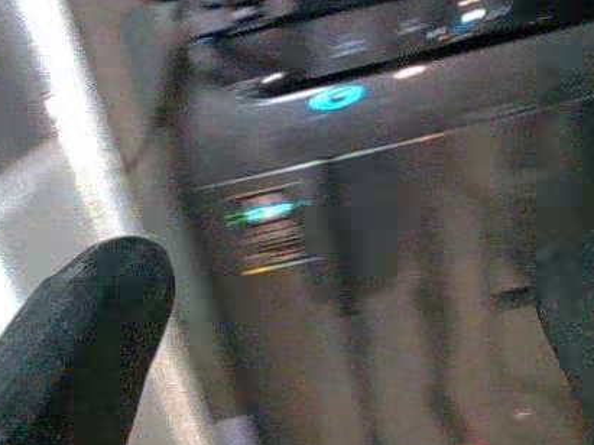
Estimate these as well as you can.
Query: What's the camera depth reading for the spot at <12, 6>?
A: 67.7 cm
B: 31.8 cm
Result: B
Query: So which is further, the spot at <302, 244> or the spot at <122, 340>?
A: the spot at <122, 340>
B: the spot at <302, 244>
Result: B
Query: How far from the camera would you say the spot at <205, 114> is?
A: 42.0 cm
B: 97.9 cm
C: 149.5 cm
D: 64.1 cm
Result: A
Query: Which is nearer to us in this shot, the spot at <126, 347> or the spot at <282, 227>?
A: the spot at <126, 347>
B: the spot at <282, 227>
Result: A
